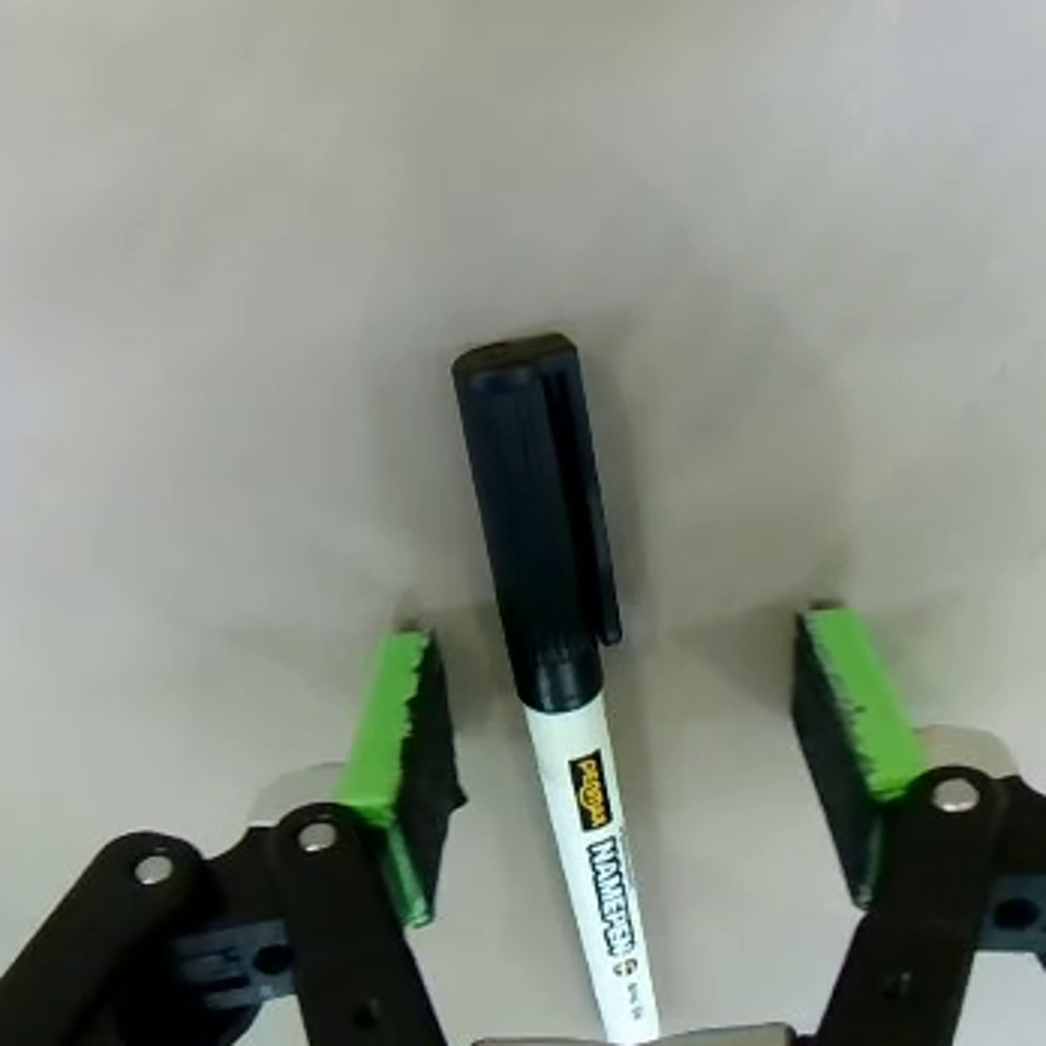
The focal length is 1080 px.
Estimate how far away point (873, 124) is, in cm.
13.1
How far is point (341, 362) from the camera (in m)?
0.145
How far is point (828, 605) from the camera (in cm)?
15.4
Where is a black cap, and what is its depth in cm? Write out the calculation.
Position in the image: (521, 389)
Edge pixels: (486, 536), (601, 514)
Size in the image = sqrt((601 - 486)^2 + (536 - 514)^2) = 117 px
Real size ≈ 1.5 cm
Depth = focal length * real size / size in the image = 1080 * 1.5 / 117 = 13.8 cm
